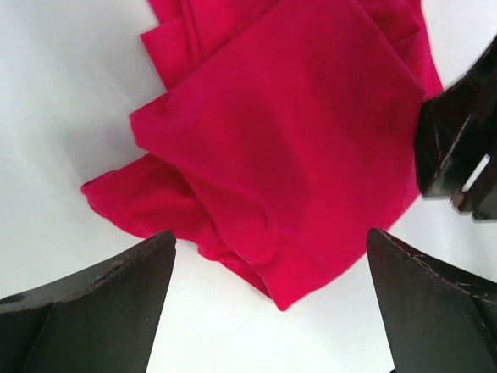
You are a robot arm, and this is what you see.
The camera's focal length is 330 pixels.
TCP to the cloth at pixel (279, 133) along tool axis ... 8 cm
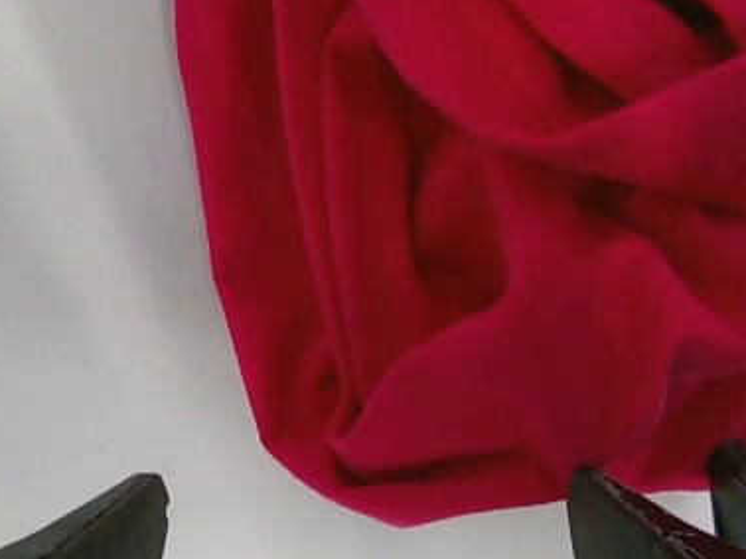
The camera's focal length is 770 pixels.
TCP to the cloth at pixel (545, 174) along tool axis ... 4 cm
